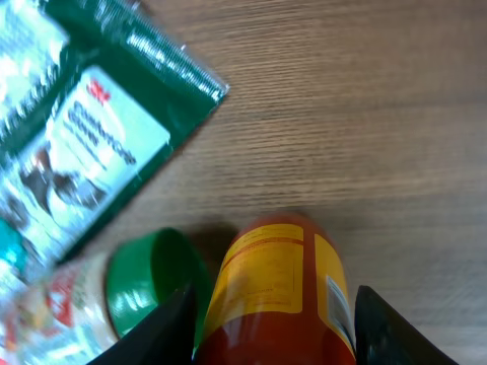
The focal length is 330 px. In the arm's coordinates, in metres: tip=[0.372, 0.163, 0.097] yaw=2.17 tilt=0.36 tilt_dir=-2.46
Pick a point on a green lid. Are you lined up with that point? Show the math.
Green lid: pixel (156, 264)
Going straight down, the gripper lands at: (283, 225)
Error right in the picture ~ -0.058 m
Error up in the picture ~ -0.008 m
Picture right, in the arm's axes = (cos(yaw), sin(yaw)) = (cos(2.17), sin(2.17)) = (-0.564, 0.826)
Picture up, in the arm's axes = (-sin(yaw), cos(yaw)) = (-0.826, -0.564)
Move = error right * picture right + error up * picture up = -0.058 * (-0.564, 0.826) + (-0.008) * (-0.826, -0.564) = (0.039, -0.043) m
New position = tip + move = (0.372, 0.163) + (0.039, -0.043) = (0.411, 0.120) m
Distance to move = sqrt(0.039**2 + (-0.043)**2) = 0.058 m
Lined up (within 0.02 m)? 0.058 >= 0.02, so no
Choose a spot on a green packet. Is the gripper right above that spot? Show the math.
Green packet: pixel (87, 95)
Going straight down, the gripper lands at: (283, 225)
Error right in the picture ~ -0.115 m
Error up in the picture ~ 0.077 m
Picture right, in the arm's axes = (cos(yaw), sin(yaw)) = (cos(2.17), sin(2.17)) = (-0.564, 0.826)
Picture up, in the arm's axes = (-sin(yaw), cos(yaw)) = (-0.826, -0.564)
Move = error right * picture right + error up * picture up = -0.115 * (-0.564, 0.826) + 0.077 * (-0.826, -0.564) = (0.001, -0.138) m
New position = tip + move = (0.372, 0.163) + (0.001, -0.138) = (0.373, 0.025) m
Distance to move = sqrt(0.001**2 + (-0.138)**2) = 0.138 m
Lined up (within 0.02 m)? 0.138 >= 0.02, so no
